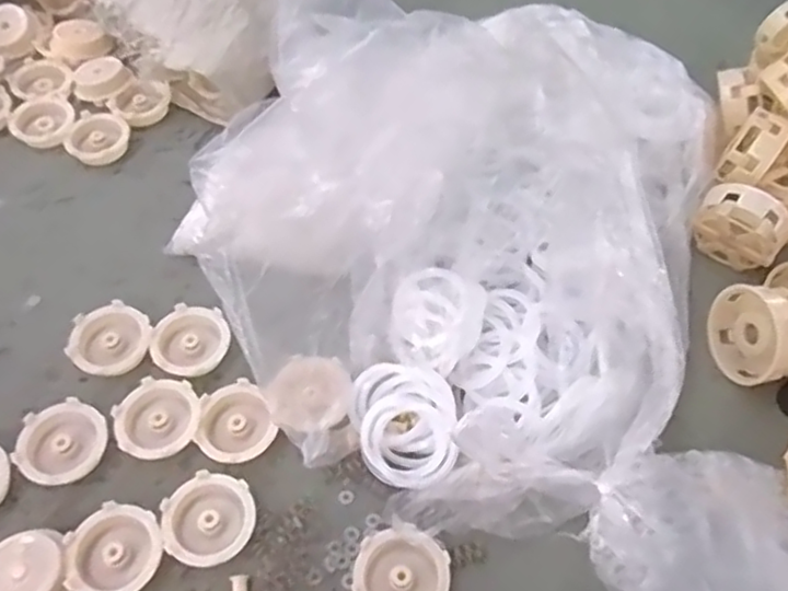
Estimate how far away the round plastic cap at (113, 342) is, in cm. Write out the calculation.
Edges: (68, 338), (150, 337)
True size ~ 5.8 cm
Size in pixels = sqrt((150 - 68)**2 + (338 - 337)**2) = 82 px
Focal length ~ 700 px
Depth = focal length * true size / size in pixels = 700 * 5.8 / 82 = 49.5 cm
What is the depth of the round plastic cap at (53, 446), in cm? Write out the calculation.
Edges: (16, 441), (107, 441)
True size ~ 5.9 cm
Size in pixels = 107 - 16 = 91 px
Depth = focal length * true size / size in pixels = 700 * 5.9 / 91 = 45.4 cm
